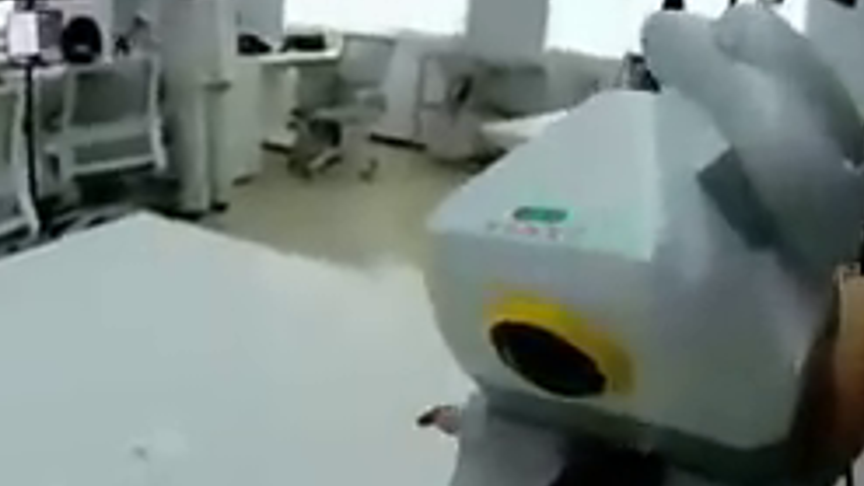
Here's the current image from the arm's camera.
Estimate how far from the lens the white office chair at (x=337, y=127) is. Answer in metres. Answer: 4.711 meters
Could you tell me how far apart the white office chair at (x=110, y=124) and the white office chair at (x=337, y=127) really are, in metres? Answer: 1.992 meters
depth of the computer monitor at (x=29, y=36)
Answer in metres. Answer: 3.000 meters
